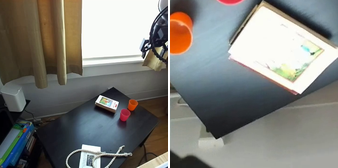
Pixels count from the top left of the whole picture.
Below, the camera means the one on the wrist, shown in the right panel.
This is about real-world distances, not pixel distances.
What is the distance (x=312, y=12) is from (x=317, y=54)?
94 mm

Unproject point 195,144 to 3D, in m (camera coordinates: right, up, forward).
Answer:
(-0.185, -0.189, 1.105)

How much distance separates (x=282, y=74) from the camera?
2.614 feet

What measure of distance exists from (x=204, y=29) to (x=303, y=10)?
21.8cm

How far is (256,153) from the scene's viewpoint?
1.038m

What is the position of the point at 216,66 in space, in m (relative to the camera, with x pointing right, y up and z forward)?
(-0.090, 0.041, 0.835)

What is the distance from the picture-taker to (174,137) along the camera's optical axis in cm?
114.7

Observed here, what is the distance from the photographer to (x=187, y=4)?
29.87 inches

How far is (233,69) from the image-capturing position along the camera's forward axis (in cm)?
84.0

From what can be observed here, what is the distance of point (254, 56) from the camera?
776 millimetres

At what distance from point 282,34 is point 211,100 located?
10.27 inches

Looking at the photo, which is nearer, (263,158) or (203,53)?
(203,53)

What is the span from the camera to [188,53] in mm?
816

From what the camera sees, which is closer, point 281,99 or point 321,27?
point 321,27

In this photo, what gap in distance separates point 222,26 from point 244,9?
2.39 inches

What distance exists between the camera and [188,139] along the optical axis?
1130 mm

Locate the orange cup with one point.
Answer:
(174, 34)

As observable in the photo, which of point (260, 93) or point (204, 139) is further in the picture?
point (204, 139)
